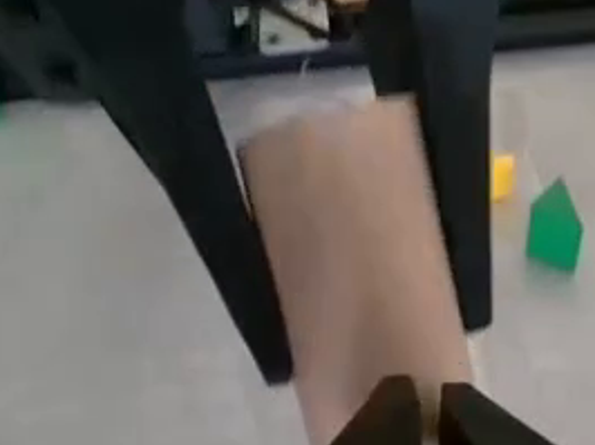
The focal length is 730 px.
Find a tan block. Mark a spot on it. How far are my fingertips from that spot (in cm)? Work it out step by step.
Where the fingertips would meet: at (420, 424), depth ~ 10.9 cm
Tan block: at (347, 269), depth ~ 10.9 cm
Forward = object depth - fingertip depth = 10.9 - 10.9 = 0.0 cm
Right of the fingertips ~ -1.1 cm
Down from the fingertips ~ -2.3 cm
Total distance = sqrt(forward**2 + right**2 + down**2) = sqrt(0.0**2 + (-1.1)**2 + (-2.3)**2) = 2.5 cm
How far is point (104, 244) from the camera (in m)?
0.41
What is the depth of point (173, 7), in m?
0.11
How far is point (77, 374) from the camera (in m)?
0.35
